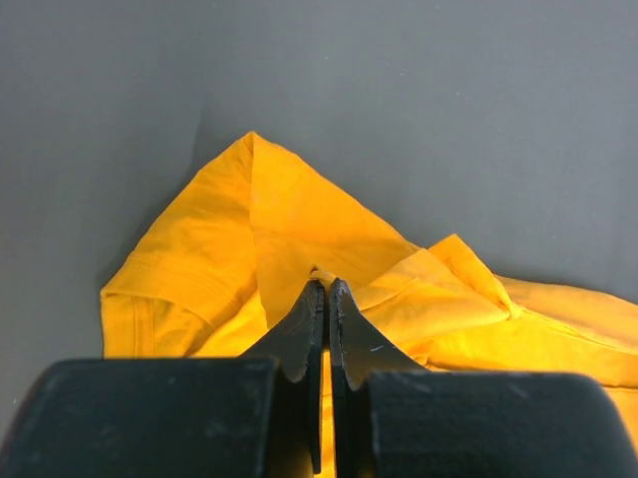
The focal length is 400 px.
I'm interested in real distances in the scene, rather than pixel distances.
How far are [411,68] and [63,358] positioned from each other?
0.321 m

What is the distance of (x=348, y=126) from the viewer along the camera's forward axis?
11.81 inches

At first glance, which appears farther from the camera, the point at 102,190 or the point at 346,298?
the point at 102,190

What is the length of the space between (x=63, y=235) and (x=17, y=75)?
93 millimetres

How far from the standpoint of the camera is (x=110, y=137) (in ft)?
0.796

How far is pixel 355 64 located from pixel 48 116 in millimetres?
208

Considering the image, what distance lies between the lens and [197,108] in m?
0.260

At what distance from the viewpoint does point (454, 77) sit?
33.7cm

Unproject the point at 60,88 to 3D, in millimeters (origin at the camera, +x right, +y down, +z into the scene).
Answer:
(-152, -88, 233)

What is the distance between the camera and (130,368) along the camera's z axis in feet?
0.113

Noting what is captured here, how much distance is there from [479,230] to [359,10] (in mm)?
208

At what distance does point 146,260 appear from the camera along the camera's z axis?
242 millimetres

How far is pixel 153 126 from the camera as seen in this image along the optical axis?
0.251m

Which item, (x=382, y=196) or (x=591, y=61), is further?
(x=591, y=61)

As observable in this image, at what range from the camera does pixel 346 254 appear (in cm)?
27.5

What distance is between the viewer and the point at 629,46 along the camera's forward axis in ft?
1.394

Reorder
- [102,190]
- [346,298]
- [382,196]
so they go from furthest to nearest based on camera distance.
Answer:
[382,196], [102,190], [346,298]

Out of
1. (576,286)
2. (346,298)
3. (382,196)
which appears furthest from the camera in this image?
(576,286)

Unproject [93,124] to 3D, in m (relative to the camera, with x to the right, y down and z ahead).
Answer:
(-0.136, -0.069, 0.239)

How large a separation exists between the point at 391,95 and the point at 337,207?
11.0 cm

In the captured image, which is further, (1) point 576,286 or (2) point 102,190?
(1) point 576,286

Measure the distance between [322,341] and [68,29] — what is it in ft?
0.826

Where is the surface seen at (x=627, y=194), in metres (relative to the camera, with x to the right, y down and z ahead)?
(0.343, -0.050, 0.431)
